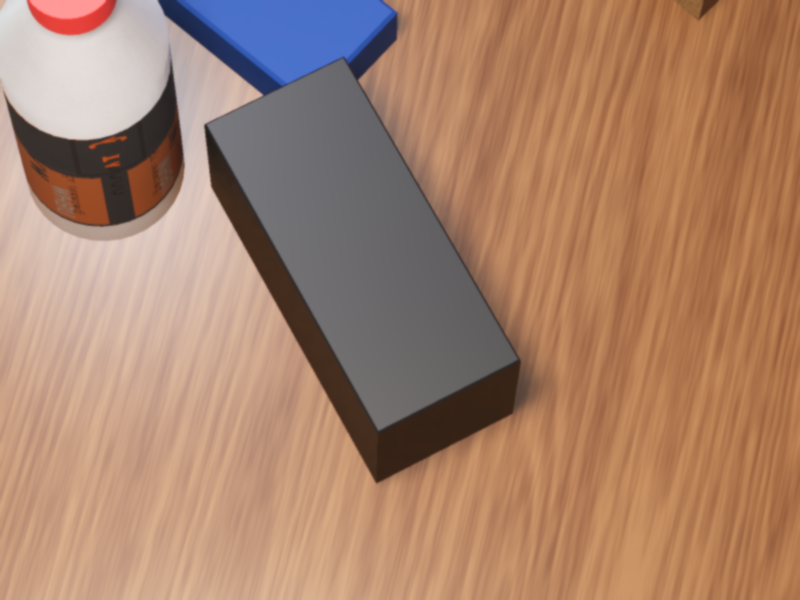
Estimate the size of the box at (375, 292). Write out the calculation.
True size ≈ 14.2 cm
Edges: (265, 94), (458, 440)
Size in pixels = √((458 − 265)² + (440 − 94)²) = 396 px
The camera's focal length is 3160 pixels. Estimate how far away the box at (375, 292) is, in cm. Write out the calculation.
Distance from the camera = focal length × true size / size in pixels = 3160 × 14.2 / 396 = 113.3 cm
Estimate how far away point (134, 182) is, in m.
1.122
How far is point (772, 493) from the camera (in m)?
1.137
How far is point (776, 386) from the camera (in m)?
1.151
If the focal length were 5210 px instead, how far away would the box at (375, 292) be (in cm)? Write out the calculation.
Distance from the camera = focal length × true size / size in pixels = 5210 × 14.2 / 396 = 186.8 cm
